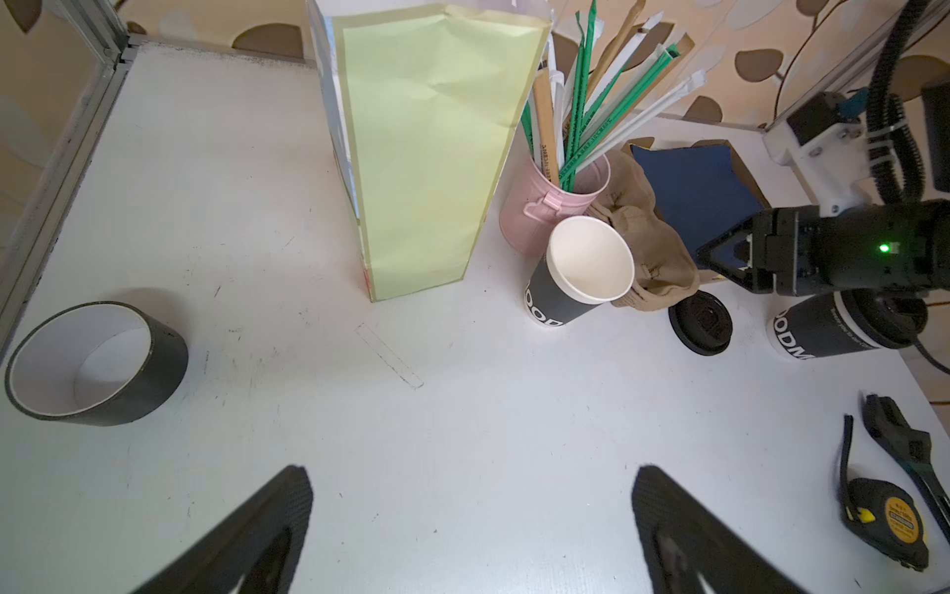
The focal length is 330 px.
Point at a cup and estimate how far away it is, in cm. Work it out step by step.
Position in the image: (582, 275)
Edge pixels: (554, 229), (592, 308)
Span in pixels = √((592 - 554)² + (308 - 229)²) = 88 px
Actual span ≈ 7.9 cm
Depth = focal length · actual span / span in pixels = 330 · 7.9 / 88 = 29.6 cm
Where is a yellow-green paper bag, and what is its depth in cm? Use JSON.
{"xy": [437, 67], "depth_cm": 16.6}
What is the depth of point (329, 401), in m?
0.320
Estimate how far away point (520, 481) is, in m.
0.330
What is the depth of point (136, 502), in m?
0.263
